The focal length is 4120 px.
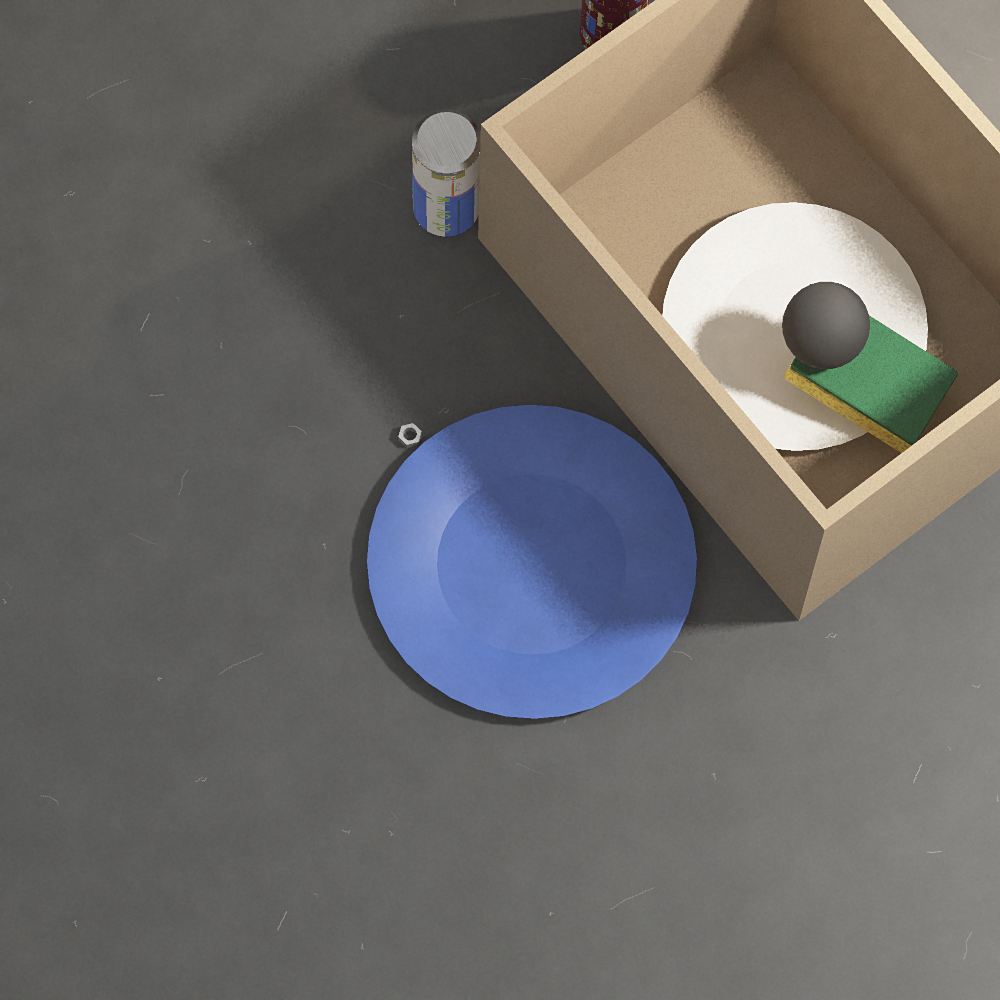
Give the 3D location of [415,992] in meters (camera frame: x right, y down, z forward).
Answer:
(-0.063, 0.365, 3.055)

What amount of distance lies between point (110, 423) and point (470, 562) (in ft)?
0.991

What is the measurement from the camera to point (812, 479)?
318.7cm

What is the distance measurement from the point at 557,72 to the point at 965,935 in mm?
712

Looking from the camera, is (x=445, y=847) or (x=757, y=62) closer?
(x=445, y=847)

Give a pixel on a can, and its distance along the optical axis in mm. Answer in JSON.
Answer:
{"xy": [446, 172], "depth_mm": 3127}

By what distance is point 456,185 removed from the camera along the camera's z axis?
315.2 cm

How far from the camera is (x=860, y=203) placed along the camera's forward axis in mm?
3262

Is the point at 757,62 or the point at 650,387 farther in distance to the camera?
the point at 757,62

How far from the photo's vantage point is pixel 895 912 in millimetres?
3080

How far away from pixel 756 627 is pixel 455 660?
0.233m

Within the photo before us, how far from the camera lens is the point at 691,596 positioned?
3.142 metres

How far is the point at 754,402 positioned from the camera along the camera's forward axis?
319.8 centimetres

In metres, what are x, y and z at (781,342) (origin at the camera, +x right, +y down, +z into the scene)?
(0.220, -0.123, 3.219)

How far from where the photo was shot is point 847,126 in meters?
3.275

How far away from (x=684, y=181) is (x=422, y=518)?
1.155 feet

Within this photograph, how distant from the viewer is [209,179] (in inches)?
128.50
